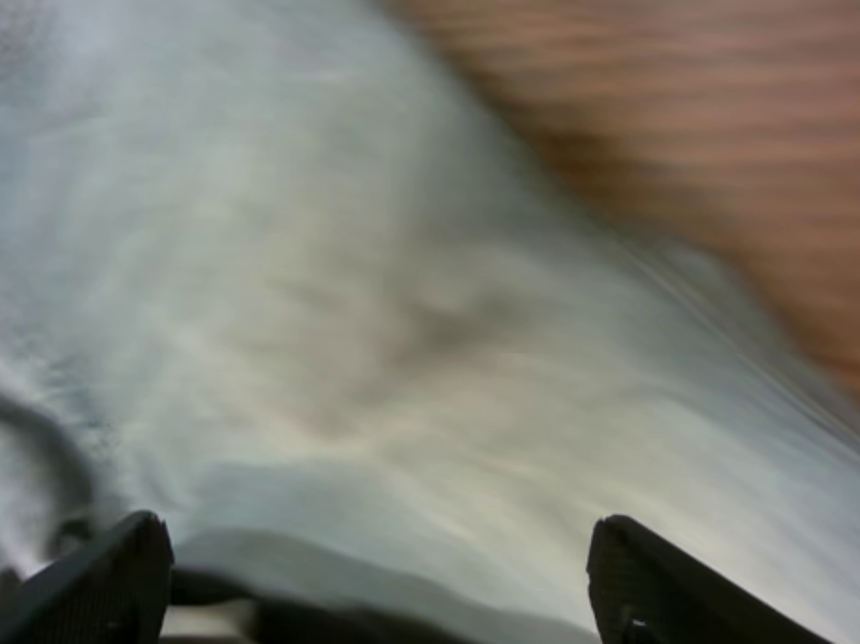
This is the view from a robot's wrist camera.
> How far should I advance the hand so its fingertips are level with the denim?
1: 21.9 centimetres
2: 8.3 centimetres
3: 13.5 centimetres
3
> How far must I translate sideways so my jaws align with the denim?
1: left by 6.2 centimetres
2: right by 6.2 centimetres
1
